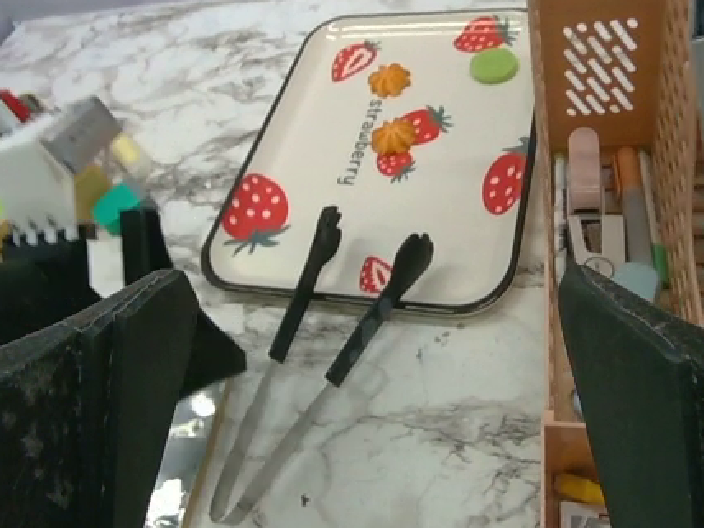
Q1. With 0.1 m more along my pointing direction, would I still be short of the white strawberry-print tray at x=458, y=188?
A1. yes

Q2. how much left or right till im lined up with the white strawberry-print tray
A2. right: 0.060 m

